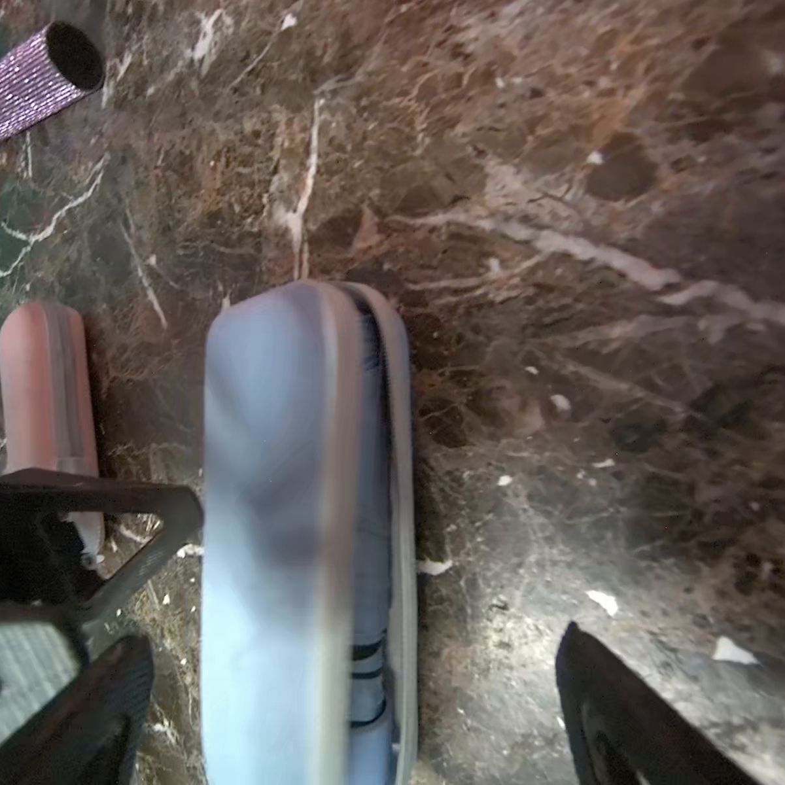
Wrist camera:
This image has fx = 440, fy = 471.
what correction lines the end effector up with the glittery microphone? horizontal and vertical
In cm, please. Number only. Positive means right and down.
-19.8, -14.0
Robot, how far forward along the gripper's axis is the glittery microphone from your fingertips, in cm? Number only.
27.9
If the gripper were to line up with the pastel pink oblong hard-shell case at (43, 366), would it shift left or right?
left
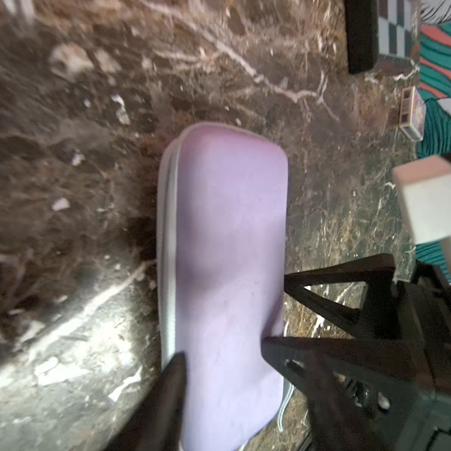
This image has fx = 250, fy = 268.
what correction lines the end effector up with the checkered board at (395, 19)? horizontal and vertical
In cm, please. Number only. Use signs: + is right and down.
+18.8, -15.2
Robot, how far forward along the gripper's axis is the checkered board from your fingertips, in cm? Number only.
31.6
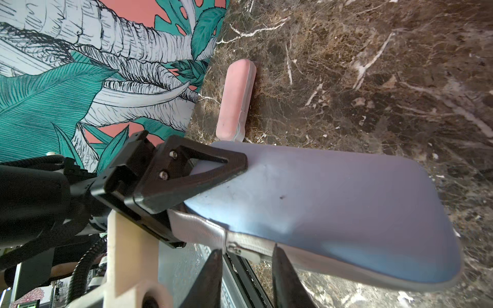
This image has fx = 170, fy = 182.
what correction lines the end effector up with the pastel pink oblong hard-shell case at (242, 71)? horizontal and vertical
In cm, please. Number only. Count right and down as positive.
-0.7, -7.8
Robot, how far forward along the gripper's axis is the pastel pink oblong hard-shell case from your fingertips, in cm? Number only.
35.3
